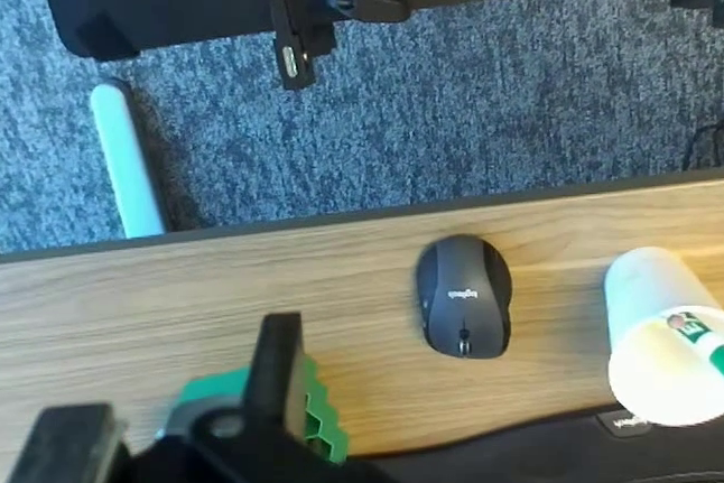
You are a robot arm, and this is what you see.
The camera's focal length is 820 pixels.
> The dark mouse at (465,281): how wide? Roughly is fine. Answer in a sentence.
In reality, the dark mouse at (465,281) is 7 centimeters wide.
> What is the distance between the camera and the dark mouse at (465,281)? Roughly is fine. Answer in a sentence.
Measured from the camera, the dark mouse at (465,281) is 58 centimeters away.
